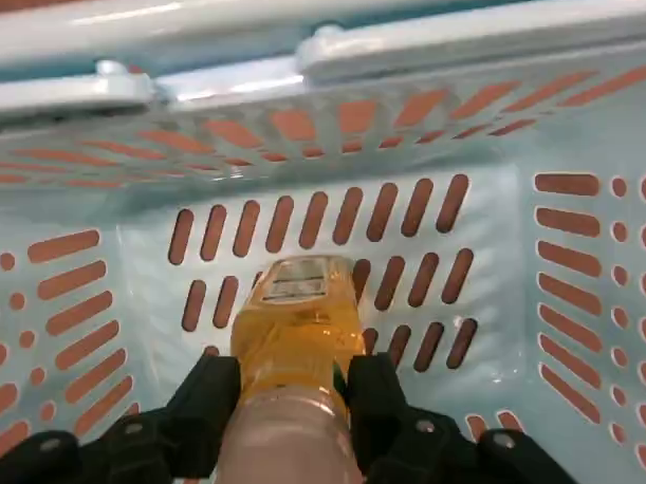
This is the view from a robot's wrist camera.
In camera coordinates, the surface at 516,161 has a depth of 9.5 inches.
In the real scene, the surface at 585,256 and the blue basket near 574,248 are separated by 0.3 inches, point to point.
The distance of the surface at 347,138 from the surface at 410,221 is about 4.0 inches.
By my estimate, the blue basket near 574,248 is 8.0 inches from the camera.
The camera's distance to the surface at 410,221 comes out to 10.2 inches.
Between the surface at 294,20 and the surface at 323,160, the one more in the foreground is the surface at 294,20.
